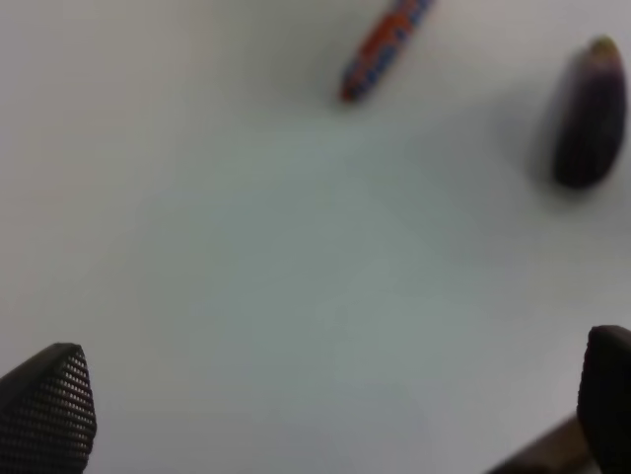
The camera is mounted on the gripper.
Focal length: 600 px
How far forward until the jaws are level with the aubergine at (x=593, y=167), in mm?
roughly 312 mm
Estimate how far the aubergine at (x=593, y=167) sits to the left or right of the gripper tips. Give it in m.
right 0.194 m
